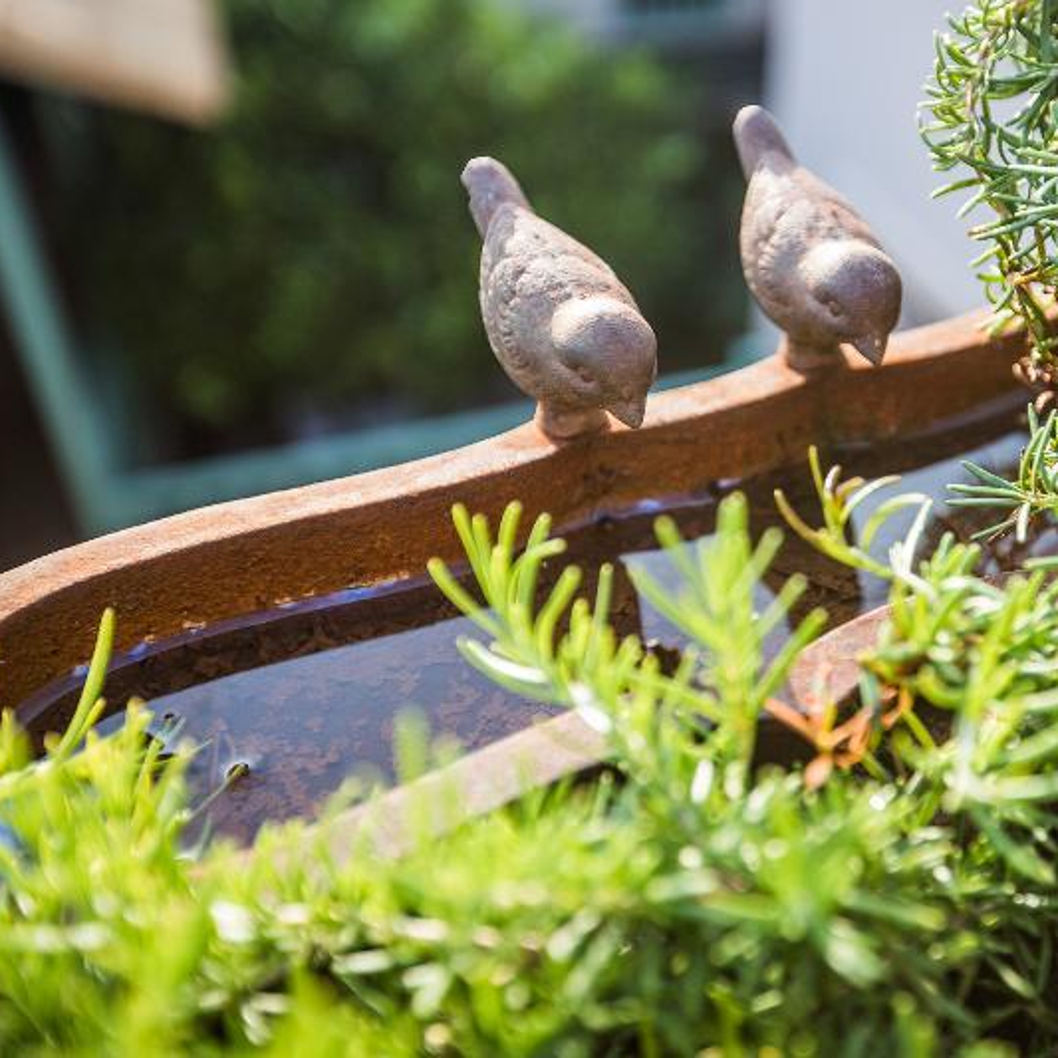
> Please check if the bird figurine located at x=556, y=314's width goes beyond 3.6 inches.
Nope.
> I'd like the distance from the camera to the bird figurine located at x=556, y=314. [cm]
47.5 centimetres.
